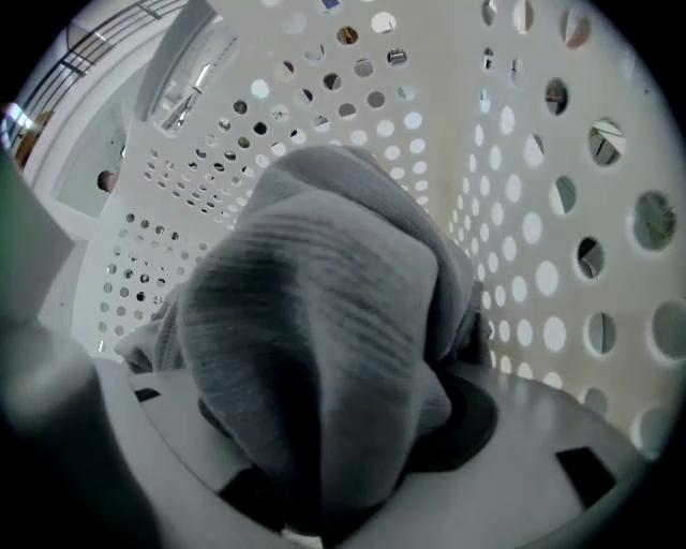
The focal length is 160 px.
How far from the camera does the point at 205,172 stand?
0.085 metres
